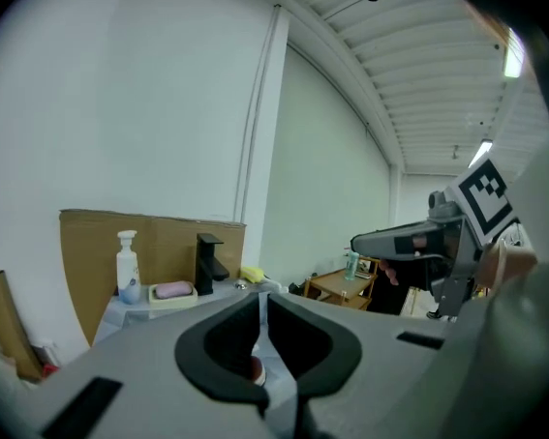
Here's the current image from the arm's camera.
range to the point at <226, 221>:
19.7 in.
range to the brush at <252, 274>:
19.6 in.
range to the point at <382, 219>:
114.2 in.
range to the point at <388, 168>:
132.5 in.
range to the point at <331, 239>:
54.7 in.
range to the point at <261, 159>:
22.6 in.
